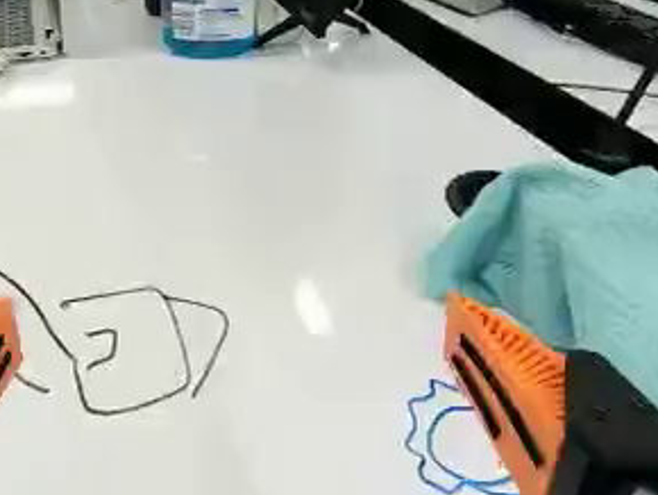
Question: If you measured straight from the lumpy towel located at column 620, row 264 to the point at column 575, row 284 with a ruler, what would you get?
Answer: That's roughly 0.024 m.

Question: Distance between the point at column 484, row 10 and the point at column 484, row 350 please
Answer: Somewhere around 0.688 m.

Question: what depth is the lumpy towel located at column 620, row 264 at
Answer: It's 0.303 m away.

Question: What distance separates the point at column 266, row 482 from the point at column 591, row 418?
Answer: I get 0.179 m.

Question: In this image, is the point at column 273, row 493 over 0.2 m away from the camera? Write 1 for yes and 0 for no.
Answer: 1

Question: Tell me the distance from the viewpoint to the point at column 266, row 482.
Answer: Approximately 0.267 m.

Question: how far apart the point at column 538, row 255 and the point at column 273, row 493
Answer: I'd say 0.192 m.

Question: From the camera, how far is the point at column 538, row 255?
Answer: Depth: 0.330 m.

